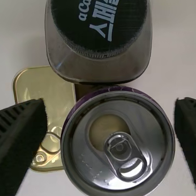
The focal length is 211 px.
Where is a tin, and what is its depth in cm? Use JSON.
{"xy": [48, 102], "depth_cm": 19.2}
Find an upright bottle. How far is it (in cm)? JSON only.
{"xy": [98, 16], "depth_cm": 8.2}
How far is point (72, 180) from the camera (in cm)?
10.1
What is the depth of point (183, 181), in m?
0.266
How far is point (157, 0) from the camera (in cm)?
24.8
